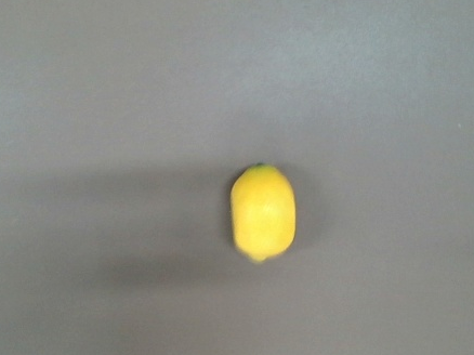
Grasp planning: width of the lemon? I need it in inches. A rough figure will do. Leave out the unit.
2
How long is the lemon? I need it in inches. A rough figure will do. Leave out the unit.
4
